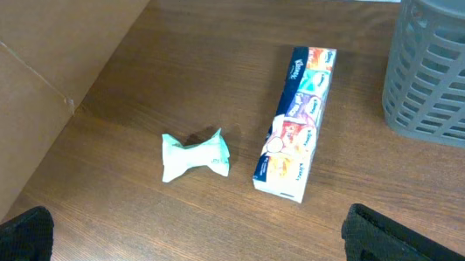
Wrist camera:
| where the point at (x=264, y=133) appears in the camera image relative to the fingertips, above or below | above |
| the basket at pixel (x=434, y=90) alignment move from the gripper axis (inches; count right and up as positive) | (+9.8, -1.3) |
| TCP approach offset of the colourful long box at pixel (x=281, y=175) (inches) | 10.2 |
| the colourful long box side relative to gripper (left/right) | right |
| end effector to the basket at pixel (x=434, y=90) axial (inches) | 8.7 |
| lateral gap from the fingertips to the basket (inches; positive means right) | +9.8 |
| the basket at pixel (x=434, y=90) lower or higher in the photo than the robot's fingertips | higher |
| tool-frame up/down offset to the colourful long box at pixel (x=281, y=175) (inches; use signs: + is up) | -6.9 |
